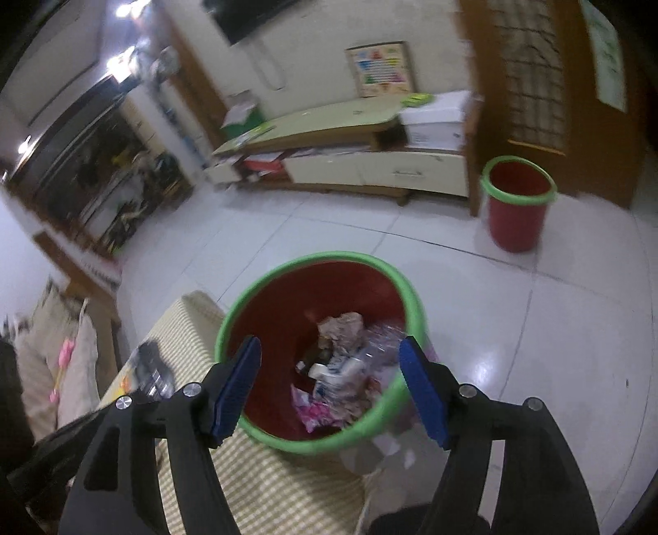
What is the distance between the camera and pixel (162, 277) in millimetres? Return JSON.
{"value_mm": 1636}

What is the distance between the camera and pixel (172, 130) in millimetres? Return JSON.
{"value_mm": 2226}

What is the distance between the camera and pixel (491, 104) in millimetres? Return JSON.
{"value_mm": 681}

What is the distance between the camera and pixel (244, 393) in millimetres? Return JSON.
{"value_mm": 93}

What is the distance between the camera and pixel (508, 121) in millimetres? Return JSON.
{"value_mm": 691}

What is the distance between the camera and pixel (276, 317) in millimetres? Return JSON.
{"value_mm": 376}

